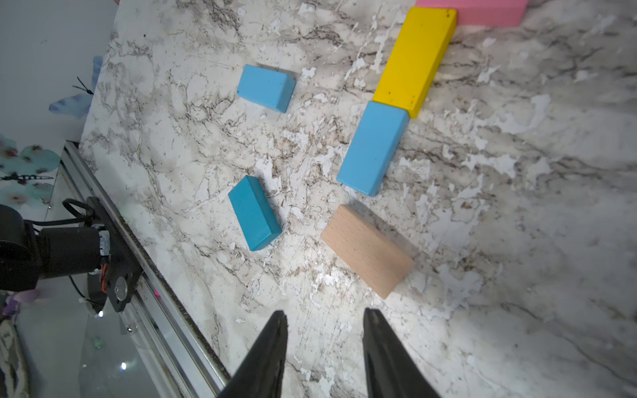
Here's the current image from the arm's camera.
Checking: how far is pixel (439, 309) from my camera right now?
Estimated at 14.2 cm.
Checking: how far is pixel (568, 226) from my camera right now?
Estimated at 11.7 cm.
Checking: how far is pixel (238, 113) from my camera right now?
Estimated at 24.1 cm.
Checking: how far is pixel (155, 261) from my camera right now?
Estimated at 29.6 cm.
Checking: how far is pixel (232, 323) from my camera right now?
Estimated at 22.4 cm.
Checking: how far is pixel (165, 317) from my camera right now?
Estimated at 27.1 cm.
